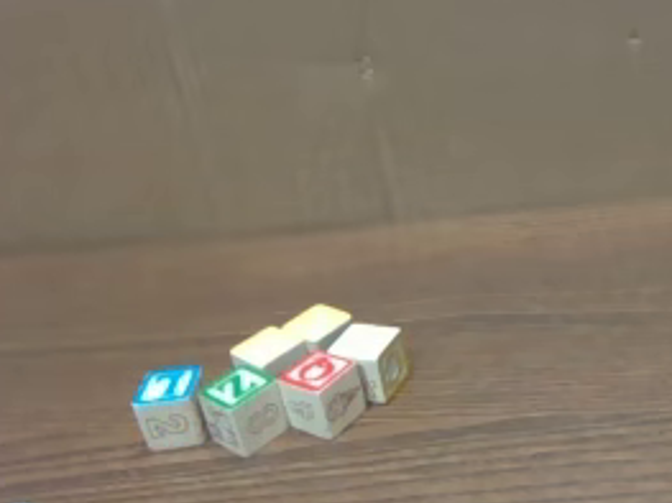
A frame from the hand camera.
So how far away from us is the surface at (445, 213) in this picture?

About 64.1 cm

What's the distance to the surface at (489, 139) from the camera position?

About 60.5 cm

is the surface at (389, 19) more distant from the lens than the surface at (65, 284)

No

